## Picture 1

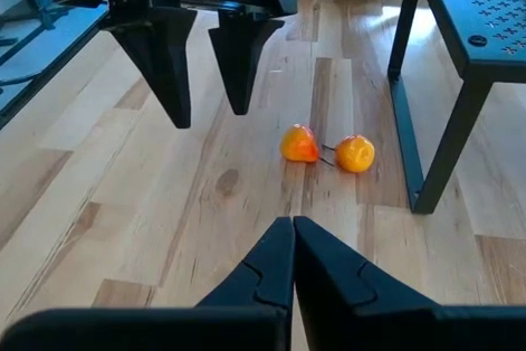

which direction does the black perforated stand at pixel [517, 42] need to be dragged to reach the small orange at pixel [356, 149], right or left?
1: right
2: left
2

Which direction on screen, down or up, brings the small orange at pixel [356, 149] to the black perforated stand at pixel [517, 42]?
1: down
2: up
2

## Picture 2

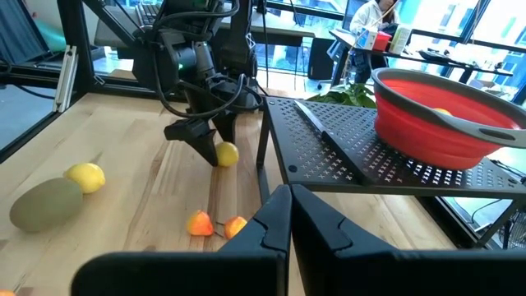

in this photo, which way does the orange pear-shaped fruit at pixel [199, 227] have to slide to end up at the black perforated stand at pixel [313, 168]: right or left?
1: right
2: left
1

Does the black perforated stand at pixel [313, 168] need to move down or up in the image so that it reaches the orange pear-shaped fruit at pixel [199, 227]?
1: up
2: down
2

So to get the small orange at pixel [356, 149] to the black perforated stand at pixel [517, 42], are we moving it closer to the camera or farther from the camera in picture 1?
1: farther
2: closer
2

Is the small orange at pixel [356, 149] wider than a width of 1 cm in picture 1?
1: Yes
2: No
1

